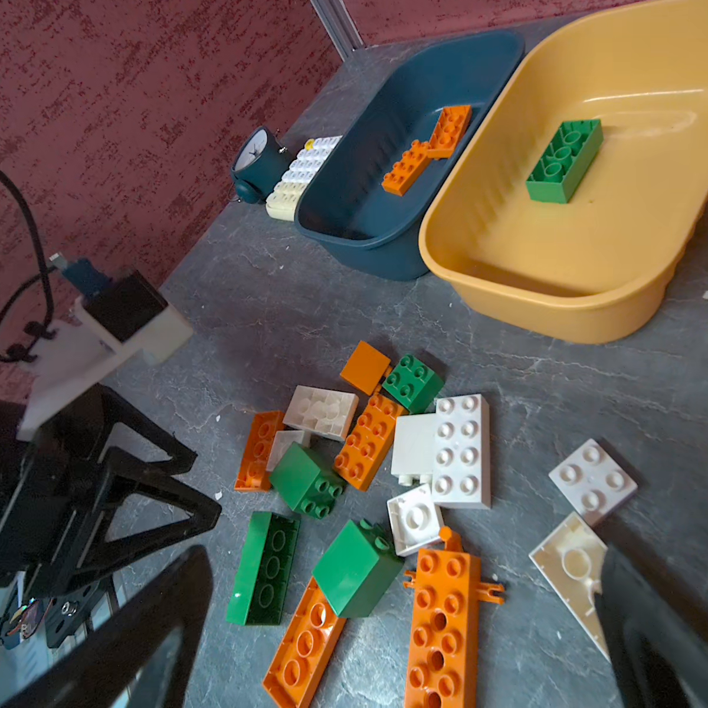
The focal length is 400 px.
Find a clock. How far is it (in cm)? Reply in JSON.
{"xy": [261, 160], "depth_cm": 54.0}
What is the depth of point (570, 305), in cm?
20.7
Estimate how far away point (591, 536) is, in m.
0.193
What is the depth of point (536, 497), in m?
0.233
